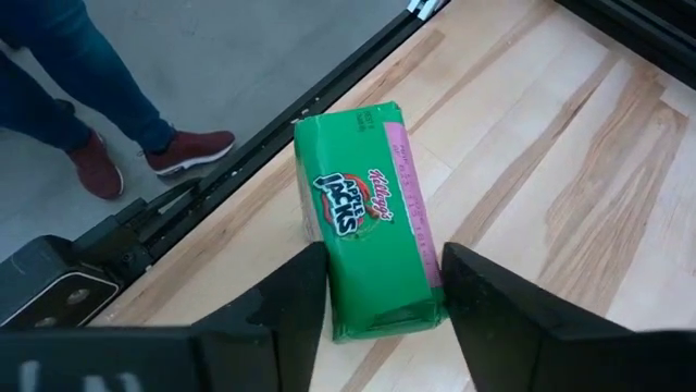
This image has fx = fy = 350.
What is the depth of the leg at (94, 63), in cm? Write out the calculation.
True span ~ 14.3 cm
Endpoints: (66, 92), (111, 47)
Span in the image = sqrt((111 - 66)**2 + (92 - 47)**2) = 64 px
Depth = focal length * true span / span in the image = 350 * 14.3 / 64 = 78.2 cm
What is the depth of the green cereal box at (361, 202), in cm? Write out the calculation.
True span ~ 7.0 cm
Endpoints: (340, 112), (393, 333)
Span in the image = sqrt((393 - 340)**2 + (333 - 112)**2) = 227 px
Depth = focal length * true span / span in the image = 350 * 7.0 / 227 = 10.8 cm
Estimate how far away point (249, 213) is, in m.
0.232
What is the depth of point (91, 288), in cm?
17.6
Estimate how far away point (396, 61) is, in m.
0.285
